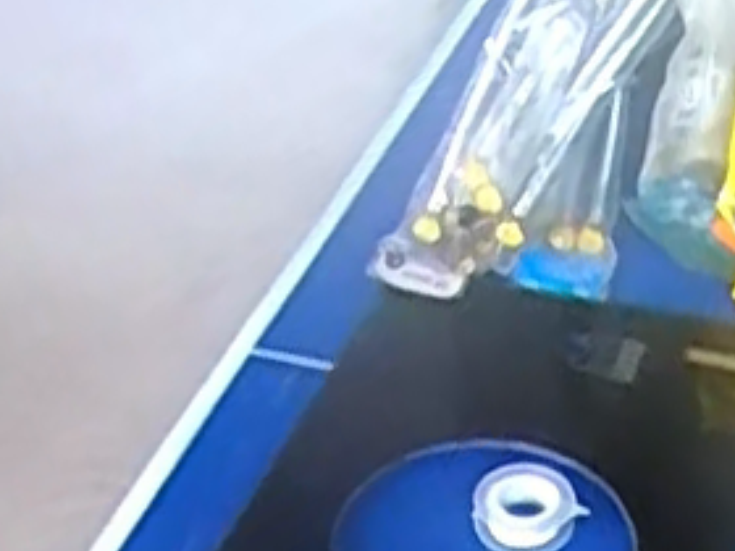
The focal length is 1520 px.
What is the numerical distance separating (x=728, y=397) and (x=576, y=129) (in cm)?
30.0

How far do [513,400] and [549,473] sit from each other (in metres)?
0.217

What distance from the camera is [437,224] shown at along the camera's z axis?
1325 mm

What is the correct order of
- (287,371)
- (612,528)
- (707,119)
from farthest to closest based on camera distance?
(707,119), (287,371), (612,528)

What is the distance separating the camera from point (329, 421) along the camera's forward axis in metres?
1.213

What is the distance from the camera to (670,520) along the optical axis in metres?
1.271

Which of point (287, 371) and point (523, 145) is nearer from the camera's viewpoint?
point (287, 371)

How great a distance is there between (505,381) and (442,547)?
0.258 m

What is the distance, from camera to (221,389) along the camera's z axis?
3.964 ft

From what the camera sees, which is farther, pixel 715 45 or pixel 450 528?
pixel 715 45

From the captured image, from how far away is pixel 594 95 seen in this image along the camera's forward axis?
4.664ft

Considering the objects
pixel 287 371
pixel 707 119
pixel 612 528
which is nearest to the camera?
pixel 612 528

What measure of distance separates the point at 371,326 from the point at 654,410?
9.89 inches

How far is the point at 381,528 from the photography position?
3.378ft

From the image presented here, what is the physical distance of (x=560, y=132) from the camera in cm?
136.4

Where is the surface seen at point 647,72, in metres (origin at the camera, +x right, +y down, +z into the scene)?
(0.271, -0.198, 1.464)

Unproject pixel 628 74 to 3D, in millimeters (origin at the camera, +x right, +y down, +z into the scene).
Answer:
(253, -195, 1464)

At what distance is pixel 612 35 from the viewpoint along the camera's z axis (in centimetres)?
150.2

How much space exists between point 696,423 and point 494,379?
175 mm

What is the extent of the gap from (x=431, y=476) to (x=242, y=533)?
0.137 meters

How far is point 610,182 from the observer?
4.492ft

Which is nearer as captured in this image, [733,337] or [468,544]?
[468,544]

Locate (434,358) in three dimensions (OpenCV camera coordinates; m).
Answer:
(0.055, 0.068, 1.242)
